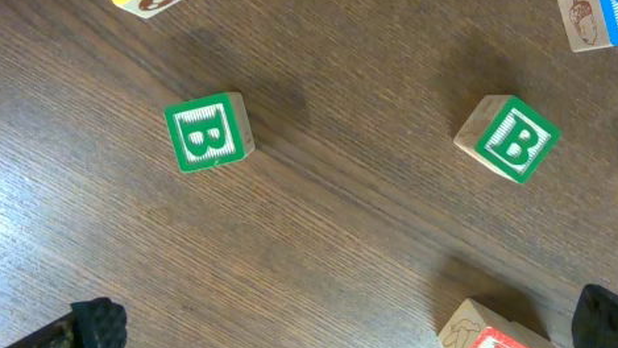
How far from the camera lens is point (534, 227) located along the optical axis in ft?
0.737

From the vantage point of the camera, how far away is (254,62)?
0.214 metres

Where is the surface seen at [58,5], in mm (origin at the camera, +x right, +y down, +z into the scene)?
(-121, -81, 212)

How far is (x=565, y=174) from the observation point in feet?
0.718

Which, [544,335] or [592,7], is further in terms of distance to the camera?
[544,335]

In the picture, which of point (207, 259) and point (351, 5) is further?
point (207, 259)

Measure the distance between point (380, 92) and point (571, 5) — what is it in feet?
0.326

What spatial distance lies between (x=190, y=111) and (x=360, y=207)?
9.8cm

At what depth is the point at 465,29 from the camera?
8.17 inches

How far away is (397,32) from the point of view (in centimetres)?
20.9

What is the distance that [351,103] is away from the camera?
0.216 metres

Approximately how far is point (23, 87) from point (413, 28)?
19.6cm

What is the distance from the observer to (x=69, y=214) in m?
0.232

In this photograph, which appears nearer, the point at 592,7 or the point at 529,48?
the point at 592,7

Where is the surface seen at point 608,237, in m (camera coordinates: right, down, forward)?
(0.165, 0.035, 0.224)

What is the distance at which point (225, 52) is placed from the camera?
214 mm

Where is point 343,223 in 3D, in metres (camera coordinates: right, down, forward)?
(0.019, 0.026, 0.228)

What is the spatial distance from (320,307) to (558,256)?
13.4 centimetres

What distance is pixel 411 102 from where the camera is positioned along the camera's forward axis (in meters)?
0.215

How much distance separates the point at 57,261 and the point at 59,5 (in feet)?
0.431

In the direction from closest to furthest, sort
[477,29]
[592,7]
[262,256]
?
[592,7], [477,29], [262,256]

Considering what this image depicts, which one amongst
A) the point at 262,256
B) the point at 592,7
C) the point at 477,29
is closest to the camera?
the point at 592,7

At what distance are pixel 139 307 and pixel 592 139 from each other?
0.260 m
